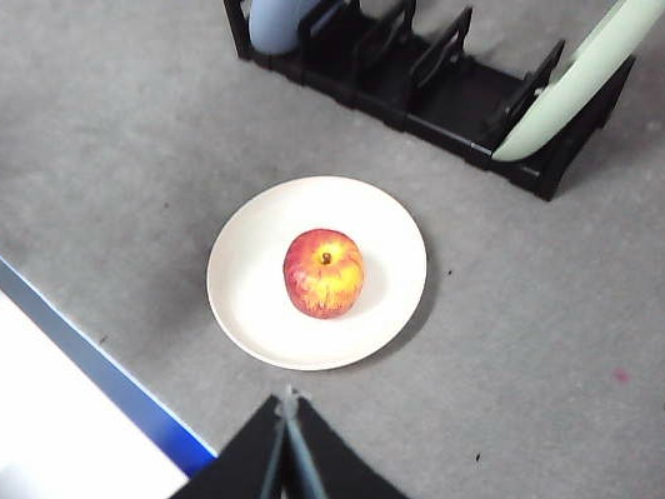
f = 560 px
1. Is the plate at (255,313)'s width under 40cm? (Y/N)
Y
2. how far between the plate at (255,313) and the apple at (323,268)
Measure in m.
My estimate is 0.091m.
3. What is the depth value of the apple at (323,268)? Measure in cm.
I'd say 45.7cm.
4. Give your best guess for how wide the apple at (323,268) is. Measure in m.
I'd estimate 0.065m.
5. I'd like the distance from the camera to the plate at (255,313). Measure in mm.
Its depth is about 515mm.
